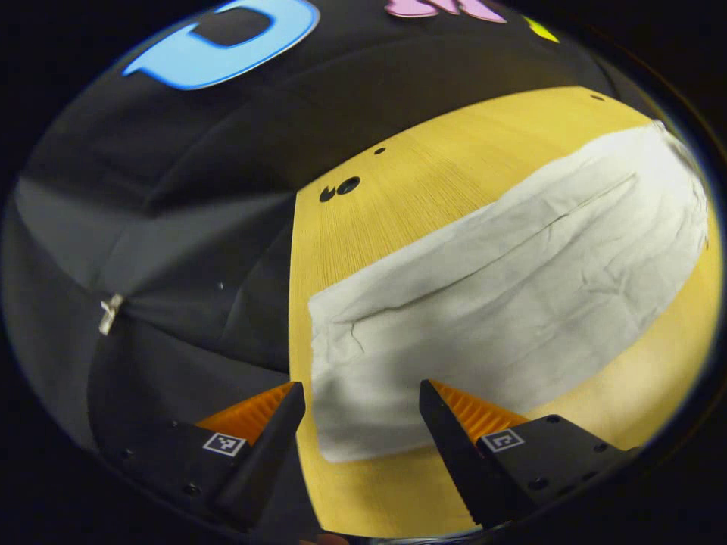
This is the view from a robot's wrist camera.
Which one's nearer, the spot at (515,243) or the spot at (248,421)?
The spot at (248,421)
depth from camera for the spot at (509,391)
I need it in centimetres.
About 13 cm
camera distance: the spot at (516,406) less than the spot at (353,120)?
Yes
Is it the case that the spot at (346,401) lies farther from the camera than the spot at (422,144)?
No
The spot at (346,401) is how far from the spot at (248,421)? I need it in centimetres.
About 12 cm
